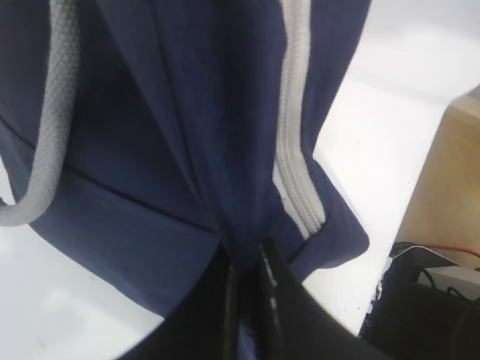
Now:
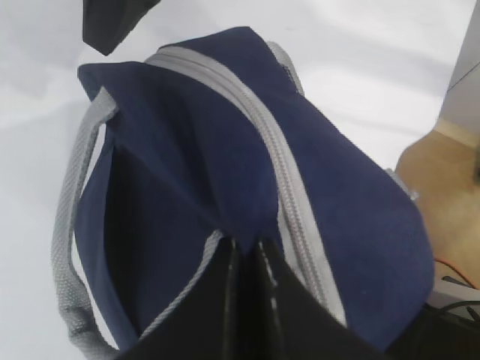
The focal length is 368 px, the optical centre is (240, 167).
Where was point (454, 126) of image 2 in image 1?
out of view
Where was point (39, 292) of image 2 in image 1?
[22, 259]
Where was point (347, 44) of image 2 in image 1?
out of view
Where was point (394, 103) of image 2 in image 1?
[435, 52]
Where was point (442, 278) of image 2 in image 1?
[475, 269]
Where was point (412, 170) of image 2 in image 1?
[443, 156]
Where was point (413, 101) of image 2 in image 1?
[458, 50]
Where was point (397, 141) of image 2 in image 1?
[439, 94]
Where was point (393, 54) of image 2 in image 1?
out of view
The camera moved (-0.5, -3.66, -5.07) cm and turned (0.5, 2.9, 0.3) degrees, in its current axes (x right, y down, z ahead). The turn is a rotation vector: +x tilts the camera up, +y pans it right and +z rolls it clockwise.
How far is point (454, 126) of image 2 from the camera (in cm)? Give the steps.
In image 1: out of view, so can't triangulate
Depth by eye ≈ 120.4 cm
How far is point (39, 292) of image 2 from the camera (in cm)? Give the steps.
In image 1: (22, 259)
Lens distortion: small
Without the rotation = (22, 259) rotated by (-0.5, -2.9, -0.3) degrees = (-4, 267)
Disparity in x = -4 − 39 = -43 px
Pixels from centre = -4 − 240 = -244 px
Depth = (focal length × move right − pixels from centre × move ahead) / disparity = (368 × (-0.5) − (-244) × (-5.07)) / (-43) = (-184 − 1237.08) / (-43) = -1421.08 / (-43) = 33.0 cm
